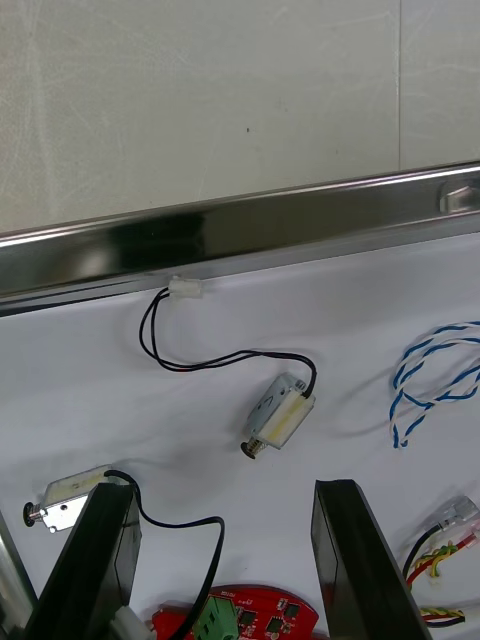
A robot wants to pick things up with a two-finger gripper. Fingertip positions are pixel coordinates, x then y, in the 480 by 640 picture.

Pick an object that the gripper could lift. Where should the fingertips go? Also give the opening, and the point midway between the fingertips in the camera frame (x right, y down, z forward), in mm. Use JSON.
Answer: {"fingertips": [[232, 388], [323, 423]], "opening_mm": 36, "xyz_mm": [16, 31, 127]}

